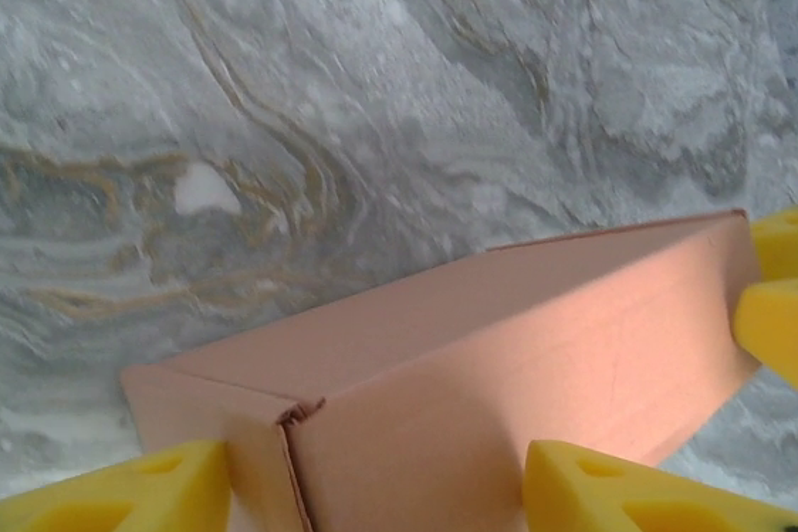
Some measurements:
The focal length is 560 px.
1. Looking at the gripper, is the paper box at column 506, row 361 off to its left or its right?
Right.
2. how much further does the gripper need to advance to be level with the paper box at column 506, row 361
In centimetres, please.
1.1 centimetres.
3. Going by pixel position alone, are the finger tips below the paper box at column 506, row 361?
Yes.
